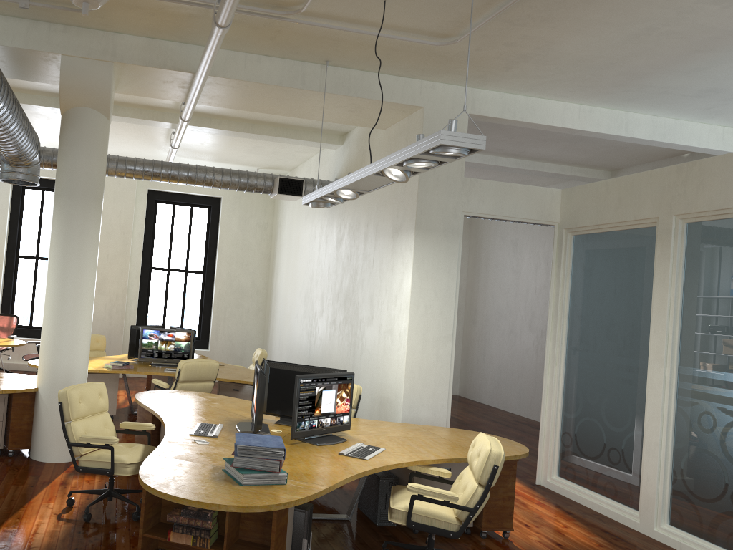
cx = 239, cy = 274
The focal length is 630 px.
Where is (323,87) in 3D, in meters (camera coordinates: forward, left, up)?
(6.85, -0.90, 2.02)

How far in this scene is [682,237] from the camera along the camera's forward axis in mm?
5779

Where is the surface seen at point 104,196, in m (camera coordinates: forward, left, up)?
(12.96, 2.75, 1.60)

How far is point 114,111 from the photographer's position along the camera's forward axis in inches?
357

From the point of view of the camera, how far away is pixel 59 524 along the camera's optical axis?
193 inches

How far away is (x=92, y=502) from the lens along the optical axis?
5.07 m

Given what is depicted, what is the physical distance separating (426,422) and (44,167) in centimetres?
617

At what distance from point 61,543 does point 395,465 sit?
2.49 meters

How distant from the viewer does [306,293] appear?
10.9 metres

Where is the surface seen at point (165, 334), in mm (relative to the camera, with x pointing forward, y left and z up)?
(9442, 1100, -889)

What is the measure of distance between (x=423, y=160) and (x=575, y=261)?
3.91 metres

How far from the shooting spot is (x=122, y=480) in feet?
20.1

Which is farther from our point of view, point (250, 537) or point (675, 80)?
point (675, 80)

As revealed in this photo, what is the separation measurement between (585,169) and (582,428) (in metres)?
5.37

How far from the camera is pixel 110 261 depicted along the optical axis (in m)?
13.0

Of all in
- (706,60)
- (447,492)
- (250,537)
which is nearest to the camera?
(250,537)

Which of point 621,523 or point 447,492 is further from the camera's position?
point 621,523

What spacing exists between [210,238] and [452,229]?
7.32 m

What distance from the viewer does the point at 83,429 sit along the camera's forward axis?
522cm

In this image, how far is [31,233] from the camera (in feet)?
62.9

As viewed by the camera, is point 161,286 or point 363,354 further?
point 161,286

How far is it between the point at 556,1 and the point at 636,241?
2.64m

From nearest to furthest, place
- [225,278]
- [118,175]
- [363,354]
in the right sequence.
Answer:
[363,354] → [118,175] → [225,278]
